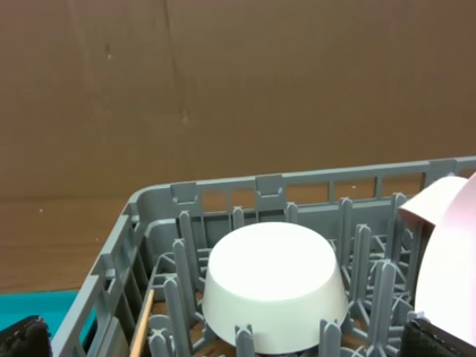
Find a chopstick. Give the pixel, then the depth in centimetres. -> (136, 347), 29.7 centimetres
